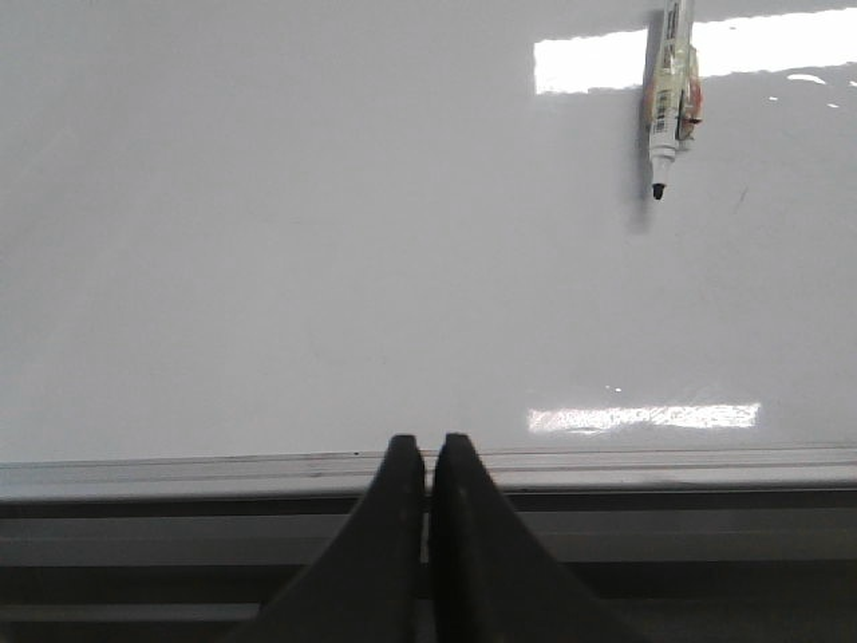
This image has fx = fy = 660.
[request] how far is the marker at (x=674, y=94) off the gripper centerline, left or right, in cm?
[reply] Right by 12.9 centimetres.
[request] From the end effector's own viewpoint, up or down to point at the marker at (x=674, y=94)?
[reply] Up.
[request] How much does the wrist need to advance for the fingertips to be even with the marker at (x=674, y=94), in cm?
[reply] 25.4 centimetres.
